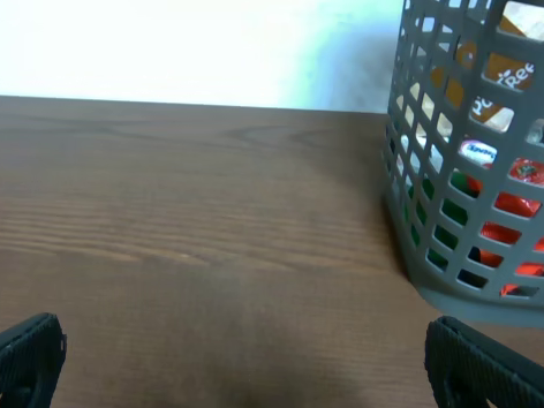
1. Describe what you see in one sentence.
A grey plastic basket with colourful packaged items inside stands on a dark brown wood-grain surface, with two black gripper fingers at the bottom edges of the view.
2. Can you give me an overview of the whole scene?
I'm looking at a brown wood-grain surface that is mostly bare, with a bright, pale background behind it. On the right is a grey basket with rows of holes, through which red, green, brown and white items show. The tips of my black gripper are visible at the lower left and lower right.
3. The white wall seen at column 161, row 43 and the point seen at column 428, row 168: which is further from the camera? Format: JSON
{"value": "white wall"}
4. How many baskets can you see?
I can see one basket.
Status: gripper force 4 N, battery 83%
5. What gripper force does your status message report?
4 N
